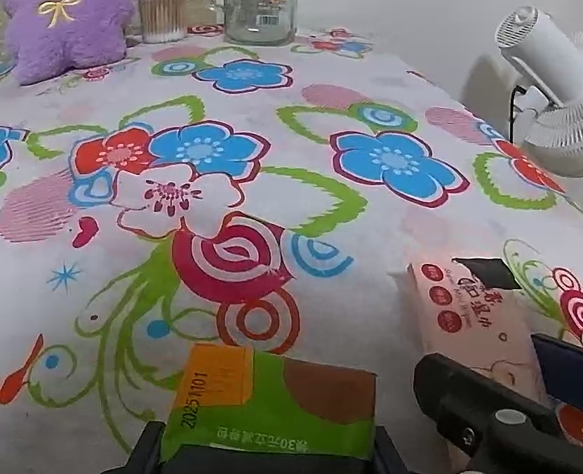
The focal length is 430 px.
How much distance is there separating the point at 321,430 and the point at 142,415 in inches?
2.39

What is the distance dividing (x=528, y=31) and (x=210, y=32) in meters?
0.434

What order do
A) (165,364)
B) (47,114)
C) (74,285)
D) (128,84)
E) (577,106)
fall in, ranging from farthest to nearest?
(577,106), (128,84), (47,114), (74,285), (165,364)

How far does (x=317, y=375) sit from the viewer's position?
0.109m

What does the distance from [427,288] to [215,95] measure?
237 millimetres

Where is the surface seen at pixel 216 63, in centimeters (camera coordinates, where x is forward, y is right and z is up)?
(38.3, -6.7, 16.7)

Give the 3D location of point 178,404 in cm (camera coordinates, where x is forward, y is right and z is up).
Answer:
(10.1, -2.9, -4.2)

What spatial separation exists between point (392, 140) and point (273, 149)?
0.265ft

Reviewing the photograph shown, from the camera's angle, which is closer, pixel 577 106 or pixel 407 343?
pixel 407 343

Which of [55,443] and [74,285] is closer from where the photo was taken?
[55,443]

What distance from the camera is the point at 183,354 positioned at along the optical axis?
140mm

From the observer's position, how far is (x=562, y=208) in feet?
0.792

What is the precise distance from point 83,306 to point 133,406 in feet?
0.167

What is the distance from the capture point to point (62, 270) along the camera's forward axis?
0.552 ft

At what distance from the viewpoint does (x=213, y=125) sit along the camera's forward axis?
27.4 centimetres

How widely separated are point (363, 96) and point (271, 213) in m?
0.179

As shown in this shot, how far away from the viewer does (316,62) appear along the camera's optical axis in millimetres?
397

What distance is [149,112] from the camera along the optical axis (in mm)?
292

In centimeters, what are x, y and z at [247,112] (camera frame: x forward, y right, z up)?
(29.1, -2.9, 8.7)

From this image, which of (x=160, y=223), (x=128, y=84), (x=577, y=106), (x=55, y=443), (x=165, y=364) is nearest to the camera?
(x=55, y=443)

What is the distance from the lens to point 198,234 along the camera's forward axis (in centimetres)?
18.9

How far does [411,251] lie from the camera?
0.190m

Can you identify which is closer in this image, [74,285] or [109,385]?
[109,385]
